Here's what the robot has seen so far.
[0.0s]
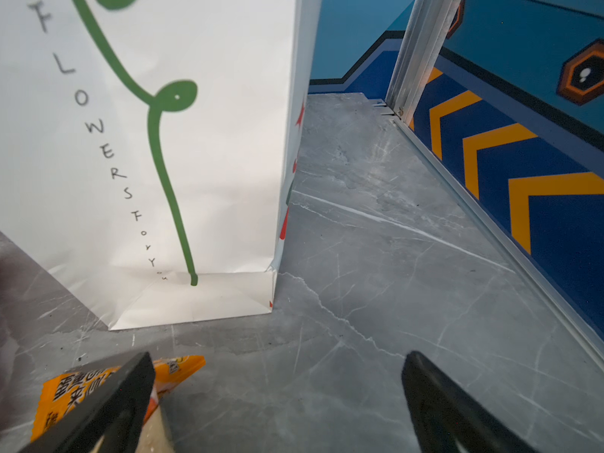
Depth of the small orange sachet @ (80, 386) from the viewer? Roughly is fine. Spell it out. Five inches.
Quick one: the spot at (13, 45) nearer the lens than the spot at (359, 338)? Yes.
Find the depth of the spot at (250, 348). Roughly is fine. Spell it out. Seven inches.
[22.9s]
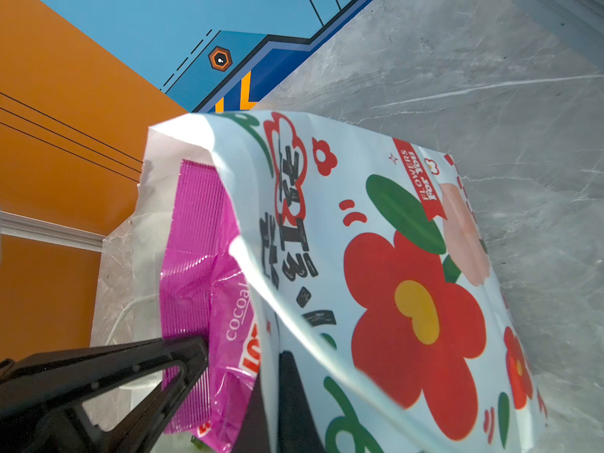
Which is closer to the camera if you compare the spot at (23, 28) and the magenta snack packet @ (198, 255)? The magenta snack packet @ (198, 255).
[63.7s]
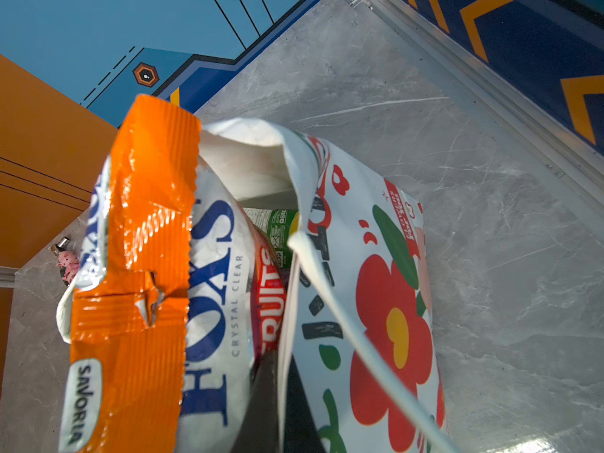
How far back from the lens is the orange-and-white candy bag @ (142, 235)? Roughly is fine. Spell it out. Three inches.
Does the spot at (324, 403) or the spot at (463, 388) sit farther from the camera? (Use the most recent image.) The spot at (463, 388).
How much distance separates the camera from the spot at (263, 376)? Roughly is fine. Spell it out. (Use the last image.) Three inches.
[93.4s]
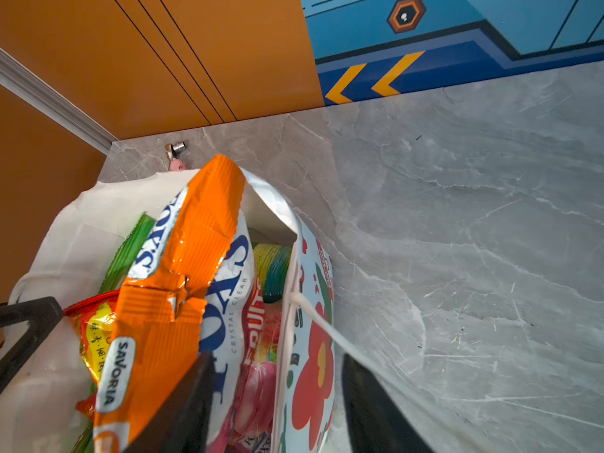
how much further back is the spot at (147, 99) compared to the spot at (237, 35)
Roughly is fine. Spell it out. Five inches.
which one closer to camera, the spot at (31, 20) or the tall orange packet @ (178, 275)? The tall orange packet @ (178, 275).
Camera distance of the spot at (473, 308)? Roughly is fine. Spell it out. Twelve inches.
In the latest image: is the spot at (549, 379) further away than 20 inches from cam No.
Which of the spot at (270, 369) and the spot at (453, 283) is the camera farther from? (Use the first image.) The spot at (453, 283).
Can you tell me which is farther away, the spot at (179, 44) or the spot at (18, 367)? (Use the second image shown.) The spot at (179, 44).
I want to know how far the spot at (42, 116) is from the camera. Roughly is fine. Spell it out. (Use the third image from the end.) Eighteen inches.
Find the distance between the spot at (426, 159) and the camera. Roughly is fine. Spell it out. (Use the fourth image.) Sixteen inches.
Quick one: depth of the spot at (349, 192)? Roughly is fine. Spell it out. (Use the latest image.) Sixteen inches.
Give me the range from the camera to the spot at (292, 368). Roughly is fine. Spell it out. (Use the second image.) Three inches.
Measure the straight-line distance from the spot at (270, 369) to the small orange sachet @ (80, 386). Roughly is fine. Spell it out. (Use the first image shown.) Four inches.
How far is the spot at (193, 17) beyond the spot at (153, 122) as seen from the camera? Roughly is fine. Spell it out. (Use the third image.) Fourteen inches.
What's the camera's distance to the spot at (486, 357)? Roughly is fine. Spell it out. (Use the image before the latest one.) Eleven inches.
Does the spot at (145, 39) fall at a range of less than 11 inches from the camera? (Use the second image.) No.
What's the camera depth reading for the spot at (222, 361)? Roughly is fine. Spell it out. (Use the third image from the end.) Five inches.
